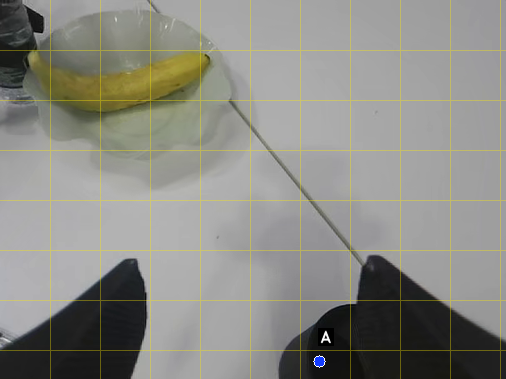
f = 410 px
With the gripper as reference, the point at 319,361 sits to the right.
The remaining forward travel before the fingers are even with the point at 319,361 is 0.173 m.
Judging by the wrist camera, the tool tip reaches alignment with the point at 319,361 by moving down.
